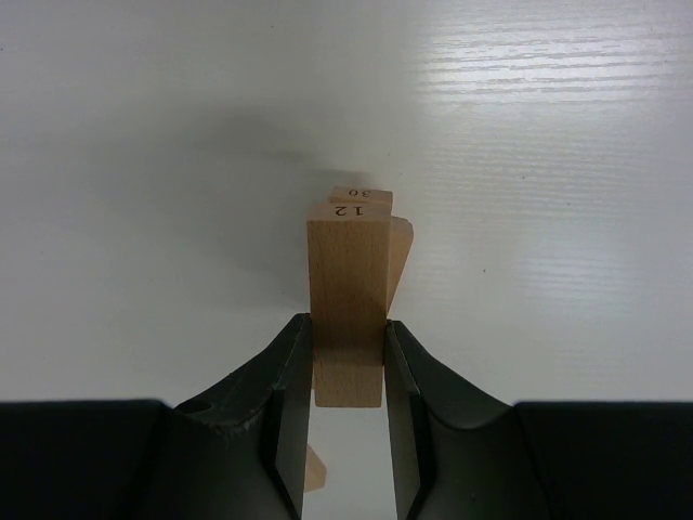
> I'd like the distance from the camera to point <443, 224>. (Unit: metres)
About 0.214 m
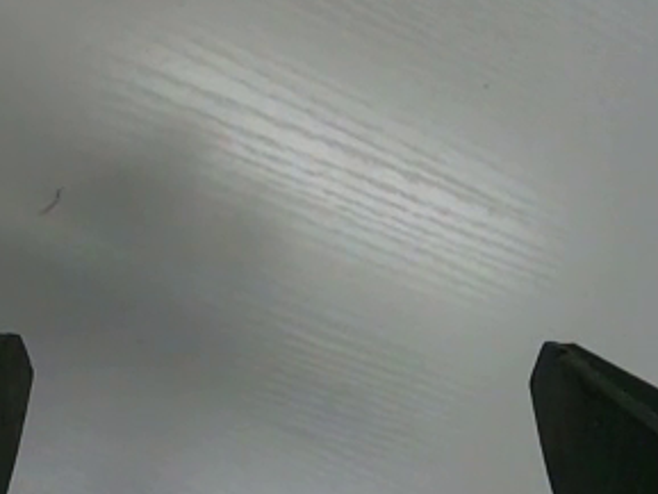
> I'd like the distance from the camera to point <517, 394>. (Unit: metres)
About 0.347 m
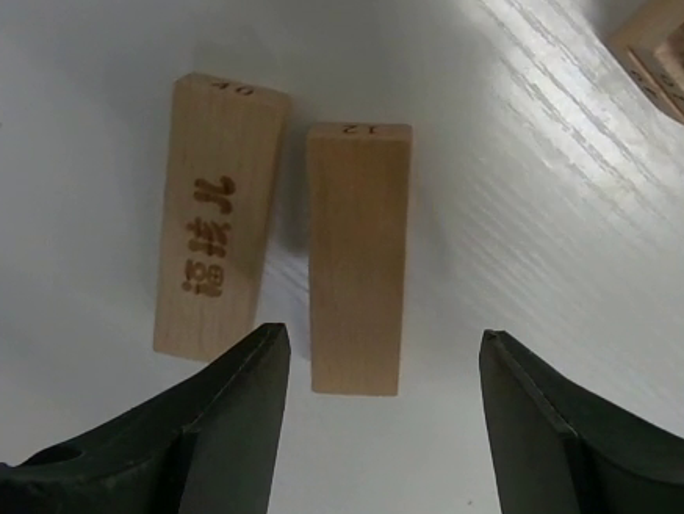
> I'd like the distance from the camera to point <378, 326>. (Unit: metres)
About 0.162 m
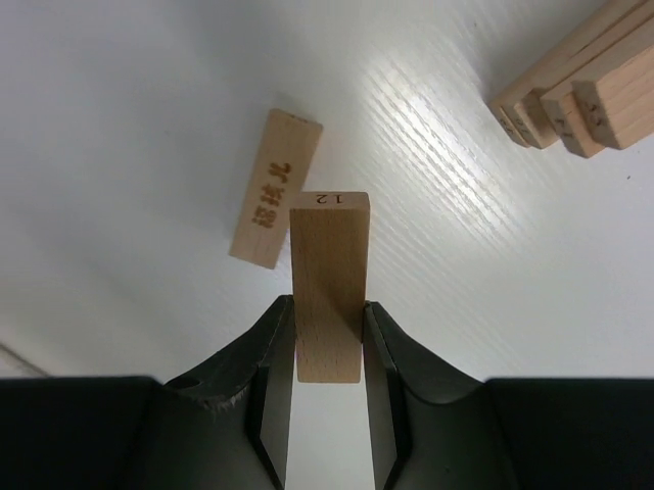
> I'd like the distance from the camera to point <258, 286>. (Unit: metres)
About 0.227 m
